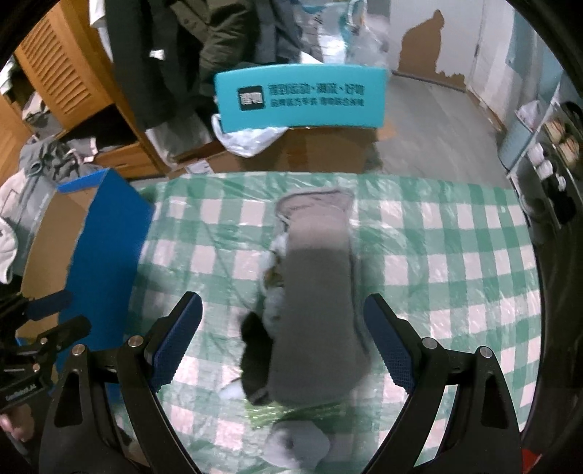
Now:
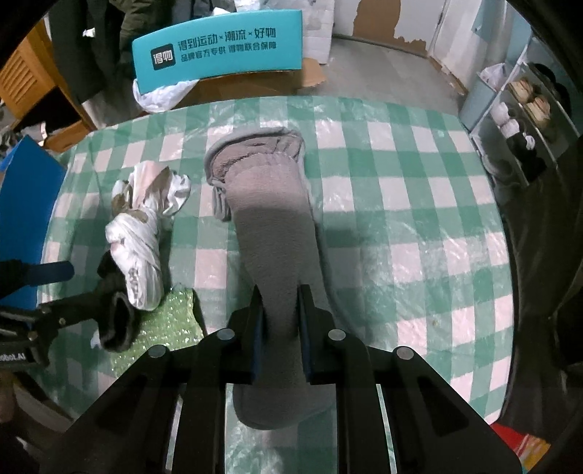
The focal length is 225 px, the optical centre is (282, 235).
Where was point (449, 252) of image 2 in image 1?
[503, 309]
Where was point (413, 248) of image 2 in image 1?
[482, 308]
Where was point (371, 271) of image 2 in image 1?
[456, 326]
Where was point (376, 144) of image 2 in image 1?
[462, 224]
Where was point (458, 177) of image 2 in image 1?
[513, 248]
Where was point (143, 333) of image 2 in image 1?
hidden
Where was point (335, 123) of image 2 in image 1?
[435, 205]
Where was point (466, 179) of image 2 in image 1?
[518, 249]
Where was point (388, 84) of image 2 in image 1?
[436, 125]
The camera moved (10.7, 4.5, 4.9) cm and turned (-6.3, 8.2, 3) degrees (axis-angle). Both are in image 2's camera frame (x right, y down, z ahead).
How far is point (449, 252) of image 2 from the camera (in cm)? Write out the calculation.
Same point in image 1: (503, 309)
Lens distortion: too large to triangulate
Depth ≈ 17.7 cm
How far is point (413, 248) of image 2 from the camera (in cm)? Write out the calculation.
Same point in image 1: (482, 308)
Lens distortion: too large to triangulate
Depth ≈ 18.6 cm
